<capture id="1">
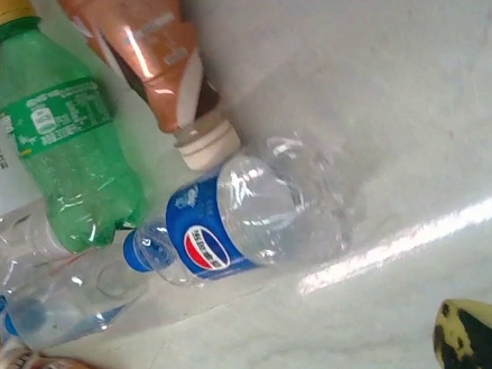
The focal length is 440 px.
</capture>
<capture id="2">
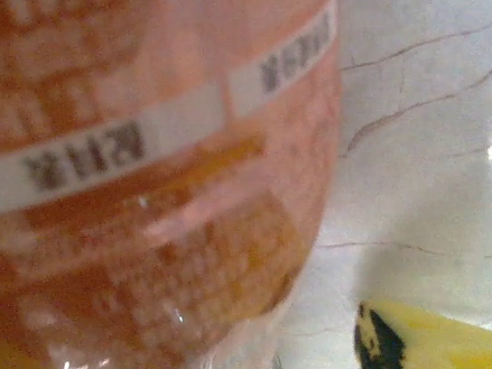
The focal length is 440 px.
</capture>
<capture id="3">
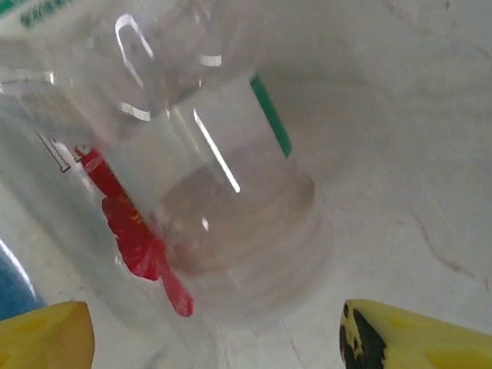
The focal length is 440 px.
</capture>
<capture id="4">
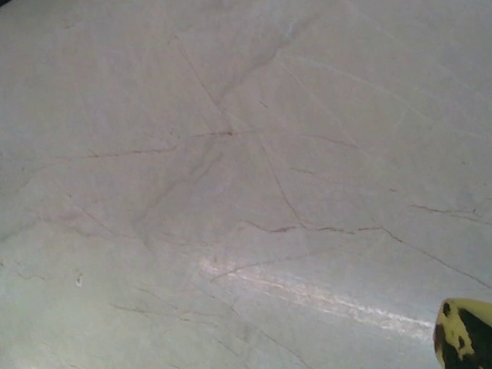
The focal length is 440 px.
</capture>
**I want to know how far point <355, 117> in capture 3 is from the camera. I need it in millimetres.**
It's roughly 128mm from the lens.

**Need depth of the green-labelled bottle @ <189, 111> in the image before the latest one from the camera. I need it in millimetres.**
The camera is 83mm from the green-labelled bottle @ <189, 111> in the image before the latest one.

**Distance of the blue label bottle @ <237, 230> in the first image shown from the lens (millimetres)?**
Roughly 200mm.

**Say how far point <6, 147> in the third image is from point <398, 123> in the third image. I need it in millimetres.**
123mm or so.

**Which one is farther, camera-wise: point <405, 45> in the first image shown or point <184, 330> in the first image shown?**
Point <184, 330> in the first image shown is further away.

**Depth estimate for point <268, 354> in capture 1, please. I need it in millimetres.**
310mm from the camera.

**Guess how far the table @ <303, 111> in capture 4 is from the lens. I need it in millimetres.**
Close to 201mm.

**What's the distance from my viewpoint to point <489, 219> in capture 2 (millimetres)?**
About 86mm from the camera.

